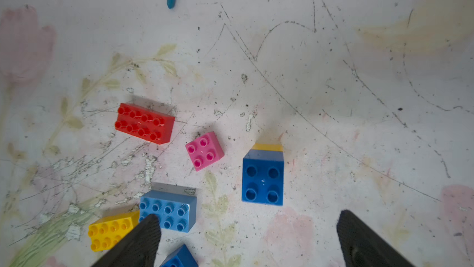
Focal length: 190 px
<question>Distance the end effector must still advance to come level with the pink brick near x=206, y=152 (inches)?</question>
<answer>4.2 in</answer>
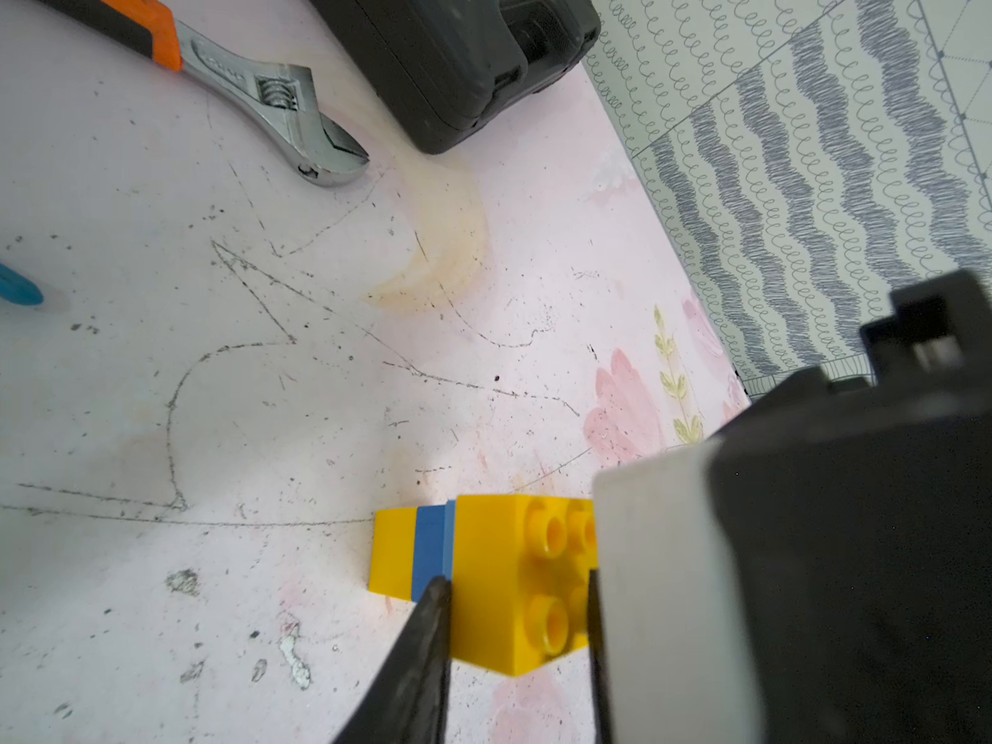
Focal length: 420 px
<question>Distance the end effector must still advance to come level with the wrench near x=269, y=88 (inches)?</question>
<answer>6.7 in</answer>
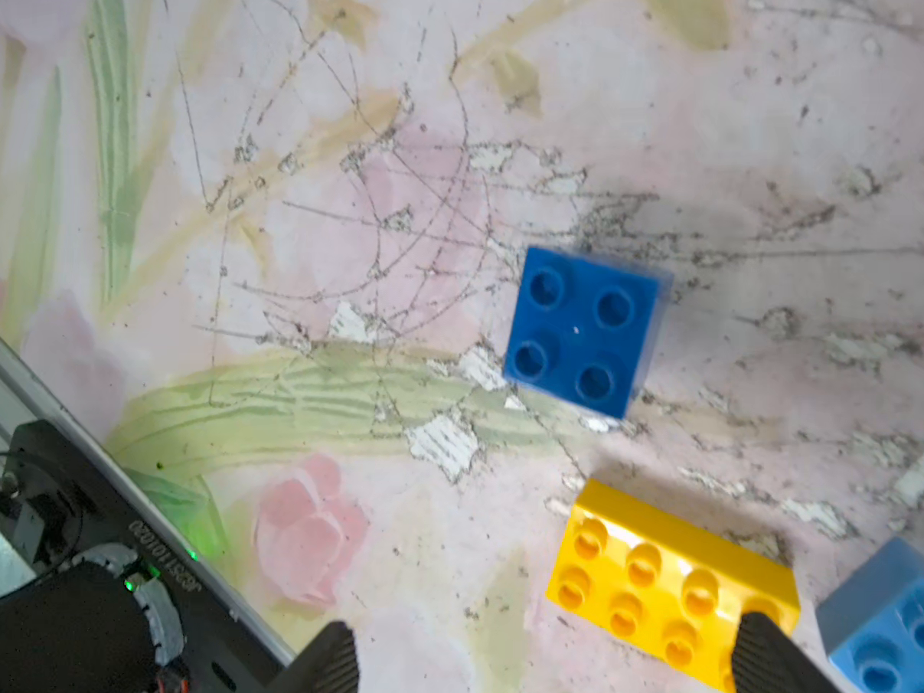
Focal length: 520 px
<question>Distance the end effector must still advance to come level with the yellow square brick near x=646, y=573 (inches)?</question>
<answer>1.6 in</answer>
